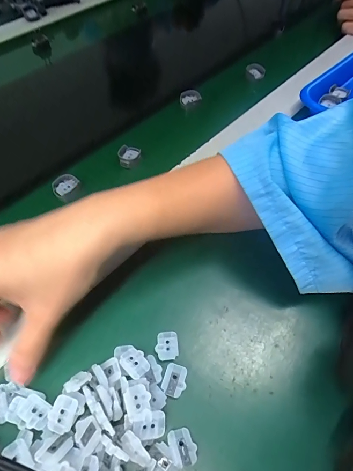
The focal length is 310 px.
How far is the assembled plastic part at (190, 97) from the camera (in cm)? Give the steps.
Opposite edges: (179, 102), (200, 95)
Real span ≈ 3.0 cm
Span in pixels = √((200 − 179)² + (102 − 95)²) = 22 px
Distance = focal length × real span / span in pixels = 310 × 3.0 / 22 = 42.3 cm
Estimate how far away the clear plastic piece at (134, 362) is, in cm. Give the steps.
Opposite edges: (126, 350), (144, 375)
Real span ≈ 2.2 cm
Span in pixels = √((144 − 126)² + (375 − 350)²) = 31 px
Distance = focal length × real span / span in pixels = 310 × 2.2 / 31 = 22.0 cm
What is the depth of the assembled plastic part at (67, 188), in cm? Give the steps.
Opposite edges: (51, 186), (80, 186)
Real span ≈ 3.2 cm
Span in pixels = 80 − 51 = 29 px
Distance = focal length × real span / span in pixels = 310 × 3.2 / 29 = 34.2 cm
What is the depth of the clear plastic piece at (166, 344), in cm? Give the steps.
Opposite edges: (166, 331), (166, 361)
Real span ≈ 2.3 cm
Span in pixels = 361 − 331 = 30 px
Distance = focal length × real span / span in pixels = 310 × 2.3 / 30 = 23.8 cm
